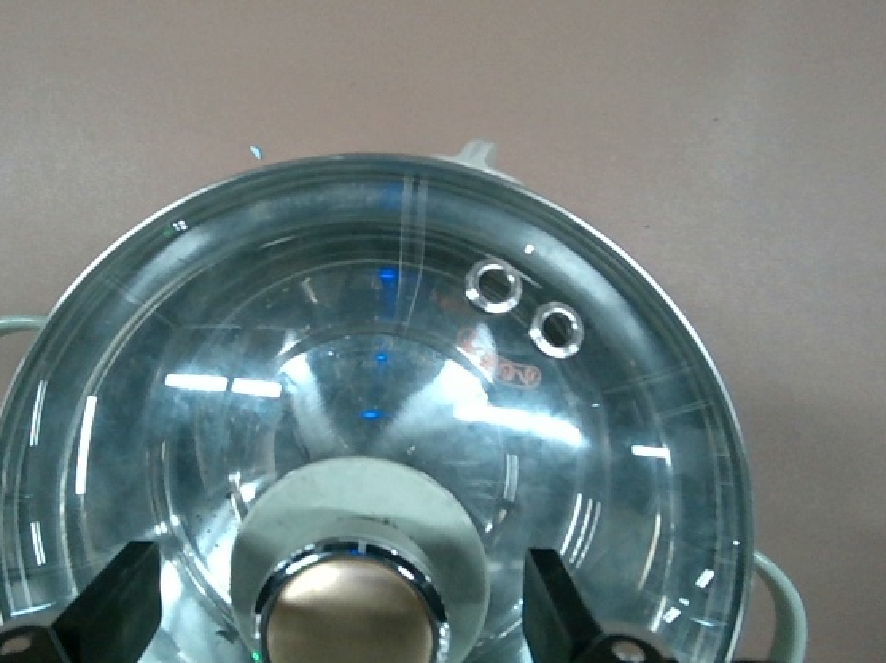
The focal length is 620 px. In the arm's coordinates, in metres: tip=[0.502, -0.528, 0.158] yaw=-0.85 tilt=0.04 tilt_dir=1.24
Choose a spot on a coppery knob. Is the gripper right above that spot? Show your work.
Coppery knob: pixel (345, 636)
Where the gripper would land: (343, 580)
Offset right in the picture ≈ 0.003 m
Offset up in the picture ≈ 0.002 m
Picture right, in the arm's axes = (cos(yaw), sin(yaw)) = (cos(-0.85), sin(-0.85)) = (0.660, -0.751)
Picture up, in the arm's axes = (-sin(yaw), cos(yaw)) = (0.751, 0.660)
Move = offset right × picture right + offset up × picture up = 0.003 × (0.660, -0.751) + 0.002 × (0.751, 0.660) = (0.003, -0.001) m
New position = tip + move = (0.502, -0.528) + (0.003, -0.001) = (0.505, -0.529) m
Length of the move = √(0.003² + (-0.001)²) = 0.003 m
Lined up (within 0.02 m)? 0.003 < 0.02, so yes
